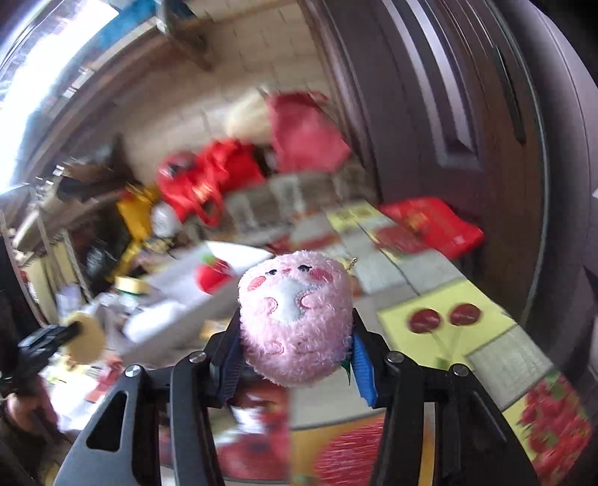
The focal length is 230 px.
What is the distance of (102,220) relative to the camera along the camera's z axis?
1.006 metres

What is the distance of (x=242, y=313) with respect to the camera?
0.101 metres

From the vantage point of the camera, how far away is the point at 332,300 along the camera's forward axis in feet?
0.317

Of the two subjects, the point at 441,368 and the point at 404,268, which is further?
the point at 404,268

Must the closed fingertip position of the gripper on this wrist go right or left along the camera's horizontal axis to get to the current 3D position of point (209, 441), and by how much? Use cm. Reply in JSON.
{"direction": "left", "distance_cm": 2.4}

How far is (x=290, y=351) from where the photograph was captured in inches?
3.32

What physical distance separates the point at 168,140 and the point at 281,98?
0.725 metres

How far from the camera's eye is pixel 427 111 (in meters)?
0.533

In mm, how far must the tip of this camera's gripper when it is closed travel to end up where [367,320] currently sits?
142

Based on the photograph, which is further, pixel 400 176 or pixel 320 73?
pixel 320 73

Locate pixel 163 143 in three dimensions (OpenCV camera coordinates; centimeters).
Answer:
(-73.3, -60.5, 100.7)

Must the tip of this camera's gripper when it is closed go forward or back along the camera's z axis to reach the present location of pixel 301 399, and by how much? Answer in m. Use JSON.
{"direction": "forward", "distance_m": 0.042}

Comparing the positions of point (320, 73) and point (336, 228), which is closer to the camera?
point (336, 228)

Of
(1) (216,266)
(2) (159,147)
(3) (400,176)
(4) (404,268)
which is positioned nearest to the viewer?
(4) (404,268)

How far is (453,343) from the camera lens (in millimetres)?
163

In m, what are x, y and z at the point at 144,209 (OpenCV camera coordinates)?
(-0.735, -0.211, 0.925)

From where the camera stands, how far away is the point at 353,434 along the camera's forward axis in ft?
0.416

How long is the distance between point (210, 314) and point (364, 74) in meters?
0.838

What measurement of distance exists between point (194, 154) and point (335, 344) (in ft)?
3.586

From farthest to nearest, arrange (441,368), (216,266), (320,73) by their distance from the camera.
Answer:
(320,73)
(216,266)
(441,368)

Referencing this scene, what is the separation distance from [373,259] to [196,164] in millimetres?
815

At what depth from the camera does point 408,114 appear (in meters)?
0.633

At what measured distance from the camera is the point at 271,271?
109 millimetres

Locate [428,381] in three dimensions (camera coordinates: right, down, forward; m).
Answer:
(0.047, 0.045, 0.062)

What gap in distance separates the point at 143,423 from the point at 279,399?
0.517 feet

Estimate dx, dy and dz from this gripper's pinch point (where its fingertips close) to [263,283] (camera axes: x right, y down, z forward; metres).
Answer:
(-0.016, -0.023, -0.026)

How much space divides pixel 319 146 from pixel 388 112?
0.932 feet
